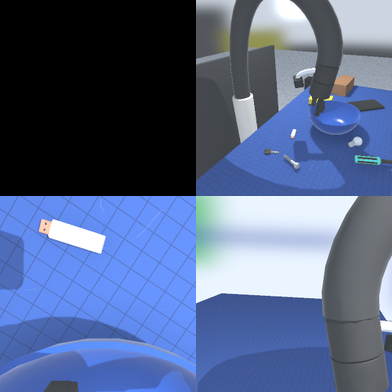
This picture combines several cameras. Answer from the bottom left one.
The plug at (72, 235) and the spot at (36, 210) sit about 2.9 cm from each other.
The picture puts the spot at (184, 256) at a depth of 14.3 cm.
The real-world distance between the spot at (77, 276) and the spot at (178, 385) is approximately 9.6 cm.
